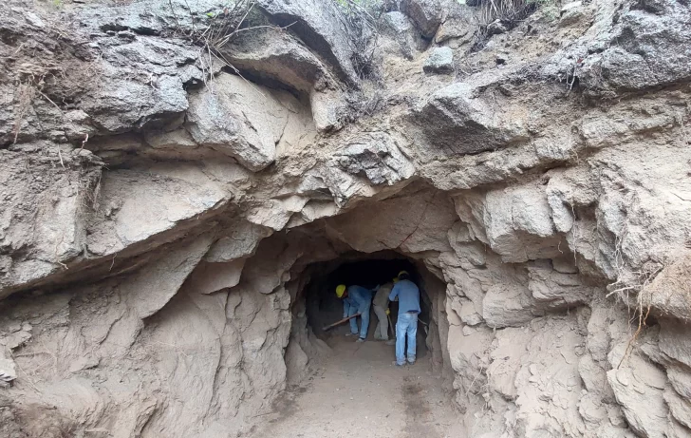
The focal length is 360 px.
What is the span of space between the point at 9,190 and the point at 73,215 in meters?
0.37

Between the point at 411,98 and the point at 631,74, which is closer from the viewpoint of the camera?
the point at 631,74

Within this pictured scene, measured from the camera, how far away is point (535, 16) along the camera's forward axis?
307cm

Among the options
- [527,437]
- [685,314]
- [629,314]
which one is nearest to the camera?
[685,314]

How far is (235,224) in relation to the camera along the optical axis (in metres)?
3.71

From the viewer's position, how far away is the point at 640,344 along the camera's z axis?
209cm

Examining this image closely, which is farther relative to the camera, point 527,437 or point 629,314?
point 527,437

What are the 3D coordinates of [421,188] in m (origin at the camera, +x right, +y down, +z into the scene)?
(0.80, -0.32, 3.75)

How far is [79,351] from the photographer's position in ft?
9.52

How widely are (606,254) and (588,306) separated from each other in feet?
2.18

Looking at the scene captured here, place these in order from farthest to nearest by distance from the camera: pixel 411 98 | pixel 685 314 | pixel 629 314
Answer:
pixel 411 98 > pixel 629 314 > pixel 685 314

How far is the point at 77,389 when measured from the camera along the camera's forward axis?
8.90 ft

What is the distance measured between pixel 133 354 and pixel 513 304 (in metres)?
3.55

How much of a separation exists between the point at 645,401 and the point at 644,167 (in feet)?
4.53

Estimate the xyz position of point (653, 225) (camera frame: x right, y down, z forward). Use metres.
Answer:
(1.71, 0.04, 1.98)

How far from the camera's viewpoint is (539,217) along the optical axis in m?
2.78

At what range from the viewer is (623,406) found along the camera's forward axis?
80.1 inches

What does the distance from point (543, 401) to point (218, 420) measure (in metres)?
3.10

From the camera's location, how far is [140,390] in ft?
10.4

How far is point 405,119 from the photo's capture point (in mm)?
3143

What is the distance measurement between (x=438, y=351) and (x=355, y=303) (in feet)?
8.40

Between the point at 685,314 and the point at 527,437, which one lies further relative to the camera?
the point at 527,437

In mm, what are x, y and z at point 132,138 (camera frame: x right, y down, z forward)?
(-1672, -633, 2811)
